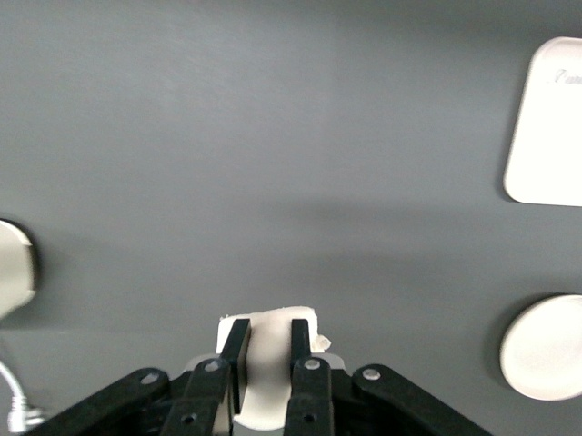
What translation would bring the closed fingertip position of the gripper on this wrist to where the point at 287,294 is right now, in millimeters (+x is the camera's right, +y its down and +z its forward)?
(1, 50, 376)

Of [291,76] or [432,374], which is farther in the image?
[432,374]

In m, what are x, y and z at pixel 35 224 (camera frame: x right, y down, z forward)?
(-0.364, 0.004, 0.491)

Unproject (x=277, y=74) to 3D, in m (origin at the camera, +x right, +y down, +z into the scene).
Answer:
(-0.021, -0.191, 0.454)

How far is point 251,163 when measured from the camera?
483 mm

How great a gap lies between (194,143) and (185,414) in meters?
0.43

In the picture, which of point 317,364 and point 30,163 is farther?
point 30,163

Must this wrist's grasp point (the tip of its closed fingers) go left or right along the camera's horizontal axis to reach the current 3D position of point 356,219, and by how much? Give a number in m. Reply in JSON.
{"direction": "right", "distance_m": 0.102}

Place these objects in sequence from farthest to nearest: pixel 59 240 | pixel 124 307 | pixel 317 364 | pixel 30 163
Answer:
pixel 124 307, pixel 59 240, pixel 30 163, pixel 317 364

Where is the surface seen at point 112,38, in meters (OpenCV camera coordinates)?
(-0.225, -0.227, 0.433)

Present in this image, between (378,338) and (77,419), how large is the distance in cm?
53.3

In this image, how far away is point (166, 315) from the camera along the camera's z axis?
1.773 ft

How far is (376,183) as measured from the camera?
0.50 metres

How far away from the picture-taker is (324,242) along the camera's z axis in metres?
0.52

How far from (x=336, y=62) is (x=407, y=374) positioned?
0.51 m

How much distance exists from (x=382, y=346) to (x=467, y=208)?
25.7 centimetres

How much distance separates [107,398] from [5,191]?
1.680ft

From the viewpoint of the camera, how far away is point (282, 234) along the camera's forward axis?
0.51 metres

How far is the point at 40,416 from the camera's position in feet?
1.89

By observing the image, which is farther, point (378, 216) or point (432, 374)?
point (432, 374)

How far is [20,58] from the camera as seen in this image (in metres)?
0.43

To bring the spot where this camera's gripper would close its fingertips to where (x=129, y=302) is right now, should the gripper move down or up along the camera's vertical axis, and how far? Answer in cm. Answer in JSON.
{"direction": "down", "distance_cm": 6.1}

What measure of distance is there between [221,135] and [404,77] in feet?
0.83

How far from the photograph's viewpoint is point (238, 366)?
13.0cm

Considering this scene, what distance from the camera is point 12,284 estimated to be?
1.498 feet

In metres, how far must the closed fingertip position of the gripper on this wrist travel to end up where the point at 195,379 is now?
0.06

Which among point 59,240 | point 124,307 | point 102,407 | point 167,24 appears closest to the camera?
point 102,407
